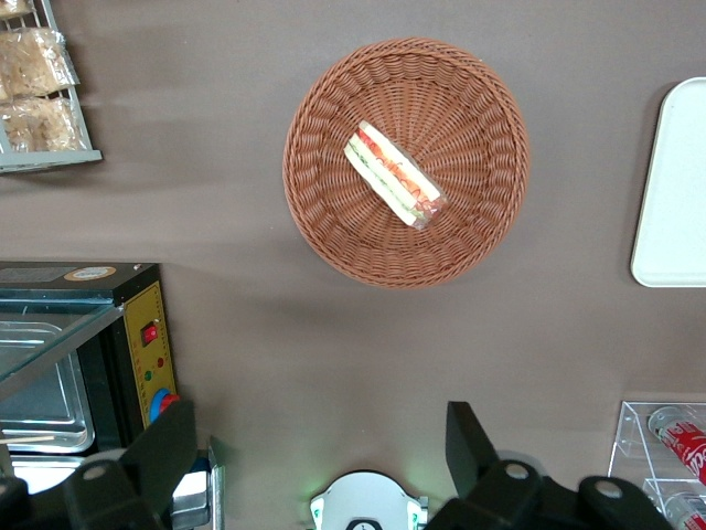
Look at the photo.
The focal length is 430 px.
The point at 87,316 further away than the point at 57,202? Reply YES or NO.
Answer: NO
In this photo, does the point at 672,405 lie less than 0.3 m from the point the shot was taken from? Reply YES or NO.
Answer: NO
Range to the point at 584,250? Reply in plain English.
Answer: Somewhere near 0.584 m.
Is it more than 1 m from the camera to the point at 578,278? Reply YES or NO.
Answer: NO
